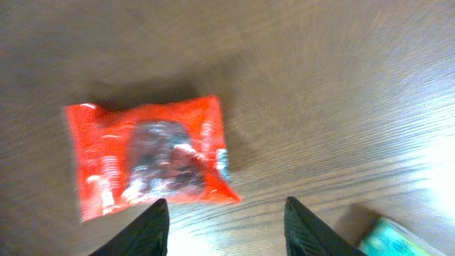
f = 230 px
Within 2 inches, is the end effector aimed at the orange pack? (Y/N) Answer: N
Distance the end effector must still advance to come level with the orange pack, in inches? Just the number. Answer: 3.9
